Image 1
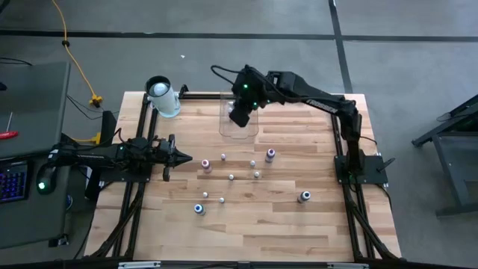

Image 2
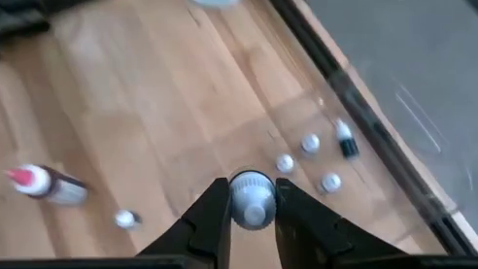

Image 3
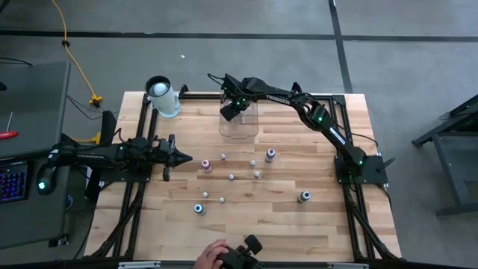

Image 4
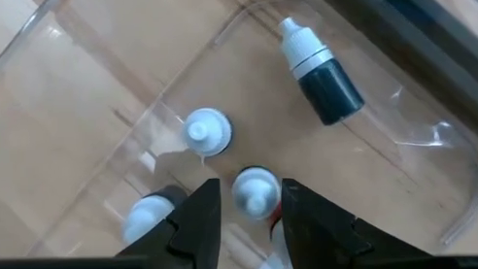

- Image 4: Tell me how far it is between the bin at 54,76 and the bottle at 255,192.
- ~0.122 m
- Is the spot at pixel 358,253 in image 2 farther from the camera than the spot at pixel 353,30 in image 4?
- no
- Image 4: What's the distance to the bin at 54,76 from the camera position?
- ~0.154 m
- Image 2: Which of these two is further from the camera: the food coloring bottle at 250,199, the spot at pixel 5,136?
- the spot at pixel 5,136
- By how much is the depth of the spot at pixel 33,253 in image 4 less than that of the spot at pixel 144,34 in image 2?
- 0.296 m
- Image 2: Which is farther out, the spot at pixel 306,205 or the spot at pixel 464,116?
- the spot at pixel 464,116
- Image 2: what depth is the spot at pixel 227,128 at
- ~0.414 m
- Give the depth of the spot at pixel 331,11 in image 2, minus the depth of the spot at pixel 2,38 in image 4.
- 1.359 m
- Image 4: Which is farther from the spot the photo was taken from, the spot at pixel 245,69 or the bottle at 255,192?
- the spot at pixel 245,69
